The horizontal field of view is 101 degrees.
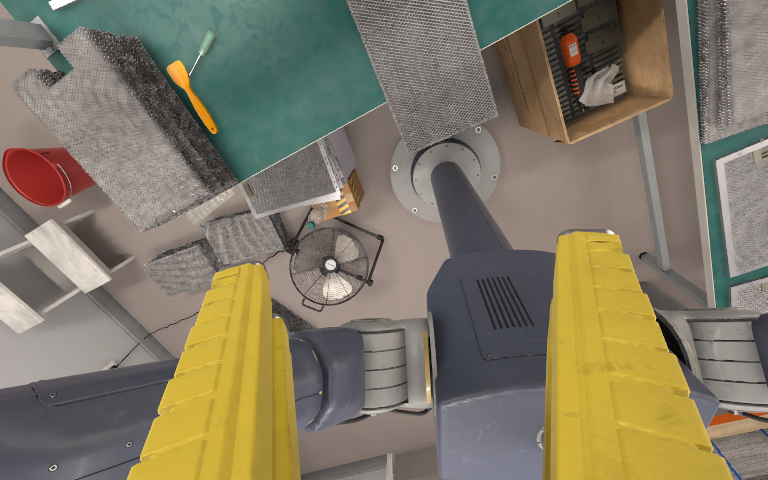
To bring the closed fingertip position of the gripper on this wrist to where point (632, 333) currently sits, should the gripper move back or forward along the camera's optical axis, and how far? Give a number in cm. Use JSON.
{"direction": "back", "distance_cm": 7.1}

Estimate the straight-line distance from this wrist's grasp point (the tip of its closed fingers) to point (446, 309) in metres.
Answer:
0.369

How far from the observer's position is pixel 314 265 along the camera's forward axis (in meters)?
1.587

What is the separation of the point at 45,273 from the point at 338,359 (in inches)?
91.88

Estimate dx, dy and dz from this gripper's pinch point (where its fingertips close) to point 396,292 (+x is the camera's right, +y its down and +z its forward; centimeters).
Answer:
(6.6, 30.3, 181.2)

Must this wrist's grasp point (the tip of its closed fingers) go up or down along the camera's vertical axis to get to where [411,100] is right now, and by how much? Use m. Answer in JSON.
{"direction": "up", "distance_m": 0.356}

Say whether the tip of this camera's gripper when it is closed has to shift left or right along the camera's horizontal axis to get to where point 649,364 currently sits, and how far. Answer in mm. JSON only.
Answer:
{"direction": "right", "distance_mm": 45}

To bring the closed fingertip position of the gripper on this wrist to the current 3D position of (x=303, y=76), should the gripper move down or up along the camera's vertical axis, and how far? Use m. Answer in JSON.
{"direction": "up", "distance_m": 0.411}

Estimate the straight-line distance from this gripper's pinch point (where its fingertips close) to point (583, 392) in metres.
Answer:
0.087

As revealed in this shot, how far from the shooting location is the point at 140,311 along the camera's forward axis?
2158 millimetres

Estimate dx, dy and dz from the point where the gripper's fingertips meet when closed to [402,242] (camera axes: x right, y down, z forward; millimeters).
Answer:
(94, -7, 1658)

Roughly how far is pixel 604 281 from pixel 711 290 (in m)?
1.287

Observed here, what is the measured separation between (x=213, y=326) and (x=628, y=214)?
6.714ft

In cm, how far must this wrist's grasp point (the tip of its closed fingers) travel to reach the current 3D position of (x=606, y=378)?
8.7

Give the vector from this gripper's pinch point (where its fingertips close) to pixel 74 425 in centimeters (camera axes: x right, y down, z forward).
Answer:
(-20.4, 9.5, 5.3)

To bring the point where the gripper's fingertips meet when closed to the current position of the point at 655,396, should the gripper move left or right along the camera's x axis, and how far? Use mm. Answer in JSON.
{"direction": "right", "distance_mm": 40}

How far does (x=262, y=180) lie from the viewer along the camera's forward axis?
4.088 feet

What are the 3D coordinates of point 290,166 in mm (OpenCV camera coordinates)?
(-358, -282, 1215)

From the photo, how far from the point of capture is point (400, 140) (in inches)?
59.61

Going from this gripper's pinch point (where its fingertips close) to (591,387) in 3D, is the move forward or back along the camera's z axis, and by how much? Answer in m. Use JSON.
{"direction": "back", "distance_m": 0.081}
